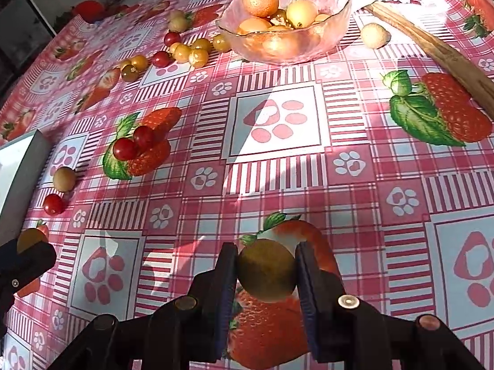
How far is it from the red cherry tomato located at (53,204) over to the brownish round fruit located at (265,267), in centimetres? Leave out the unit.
22.7
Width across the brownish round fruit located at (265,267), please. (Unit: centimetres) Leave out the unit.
2.7
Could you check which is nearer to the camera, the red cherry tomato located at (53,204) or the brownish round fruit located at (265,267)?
brownish round fruit
